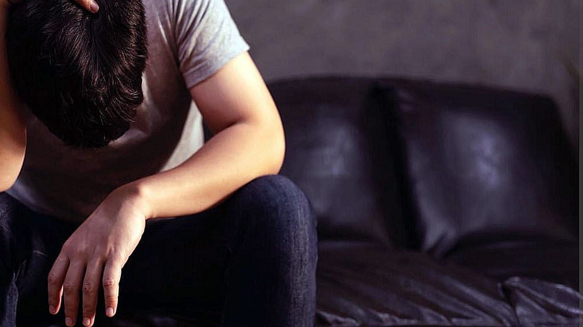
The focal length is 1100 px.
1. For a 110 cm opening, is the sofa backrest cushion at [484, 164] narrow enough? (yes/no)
yes
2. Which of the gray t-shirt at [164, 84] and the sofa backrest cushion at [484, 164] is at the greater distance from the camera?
sofa backrest cushion
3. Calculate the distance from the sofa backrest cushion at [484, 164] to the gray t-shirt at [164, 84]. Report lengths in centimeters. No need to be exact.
93
